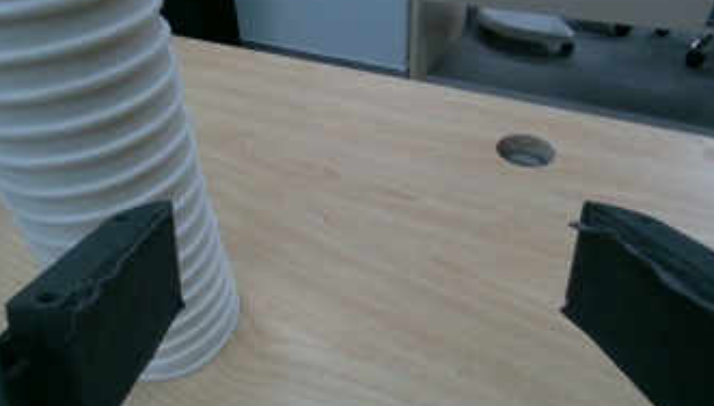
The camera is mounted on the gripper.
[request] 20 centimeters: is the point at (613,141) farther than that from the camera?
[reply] yep
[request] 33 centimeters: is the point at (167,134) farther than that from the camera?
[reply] nope
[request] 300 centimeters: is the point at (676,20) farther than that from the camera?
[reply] nope
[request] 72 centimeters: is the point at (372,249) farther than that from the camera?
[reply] nope
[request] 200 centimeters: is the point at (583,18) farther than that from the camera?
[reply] nope
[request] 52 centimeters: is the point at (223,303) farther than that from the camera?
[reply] nope
